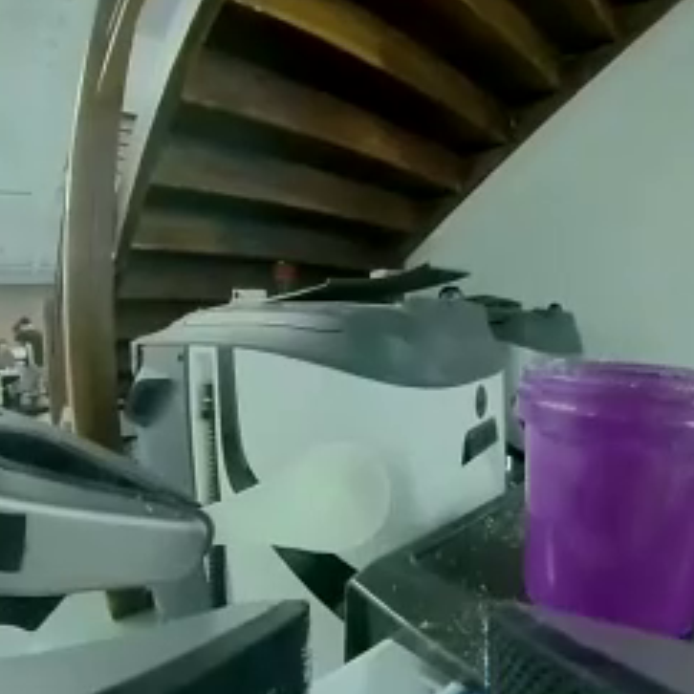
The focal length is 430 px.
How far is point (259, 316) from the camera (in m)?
0.63
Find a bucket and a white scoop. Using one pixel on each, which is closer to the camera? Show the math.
Bucket: pixel (638, 454), depth ~ 21.1 cm
White scoop: pixel (331, 500), depth ~ 17.4 cm
Compare the depths: 17.4 < 21.1
Closer to the camera: white scoop
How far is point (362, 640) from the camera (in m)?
0.33
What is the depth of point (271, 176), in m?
1.35
